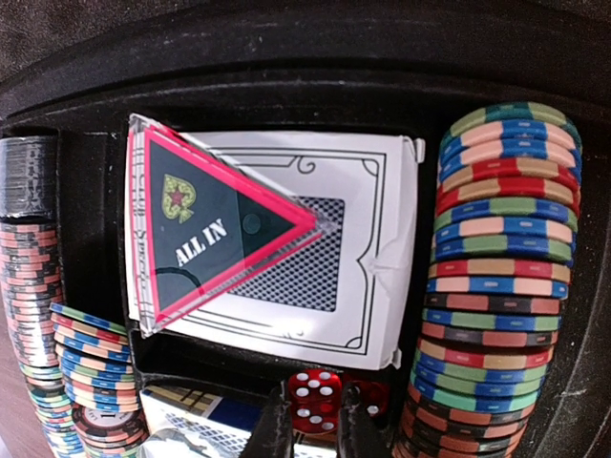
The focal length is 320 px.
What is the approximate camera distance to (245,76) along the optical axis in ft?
0.227

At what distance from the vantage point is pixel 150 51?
0.075 meters

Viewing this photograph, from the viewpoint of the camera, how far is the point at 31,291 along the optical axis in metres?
0.104

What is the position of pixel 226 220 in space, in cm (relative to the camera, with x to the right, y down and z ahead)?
(-2.1, -0.2, 8.1)

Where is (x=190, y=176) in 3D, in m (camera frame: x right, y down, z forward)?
(-0.032, -0.013, 0.082)

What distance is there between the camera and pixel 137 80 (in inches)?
3.14

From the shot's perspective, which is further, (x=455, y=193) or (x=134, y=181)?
(x=134, y=181)

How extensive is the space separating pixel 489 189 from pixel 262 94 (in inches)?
2.22

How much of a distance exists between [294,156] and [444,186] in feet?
0.123

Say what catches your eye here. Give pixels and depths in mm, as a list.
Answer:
- red die [315,401]: 84 mm
- card deck [334,277]: 79 mm

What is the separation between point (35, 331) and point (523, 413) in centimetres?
18.5

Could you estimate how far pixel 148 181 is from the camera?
87mm

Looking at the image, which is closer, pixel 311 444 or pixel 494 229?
pixel 494 229

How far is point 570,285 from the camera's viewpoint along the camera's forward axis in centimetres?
8.7

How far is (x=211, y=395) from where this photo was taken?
0.358 feet

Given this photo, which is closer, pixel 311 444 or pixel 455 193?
pixel 455 193

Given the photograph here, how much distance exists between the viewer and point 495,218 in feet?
0.201

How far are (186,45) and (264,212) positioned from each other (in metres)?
0.050
